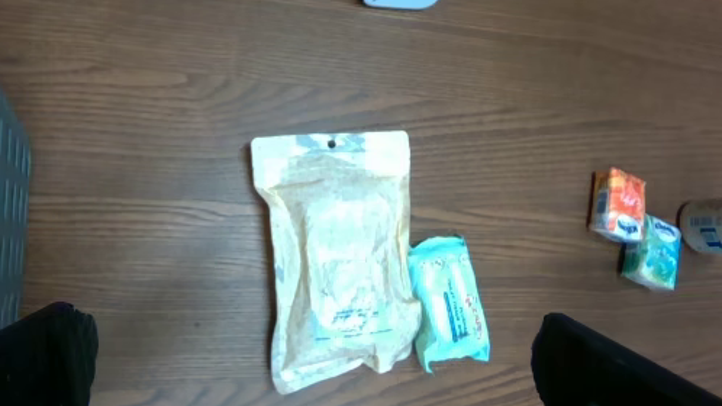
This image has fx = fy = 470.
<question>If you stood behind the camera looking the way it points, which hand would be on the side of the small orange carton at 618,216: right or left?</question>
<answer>Right.</answer>
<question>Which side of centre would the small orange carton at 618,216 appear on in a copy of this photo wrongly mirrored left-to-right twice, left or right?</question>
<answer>Right.</answer>
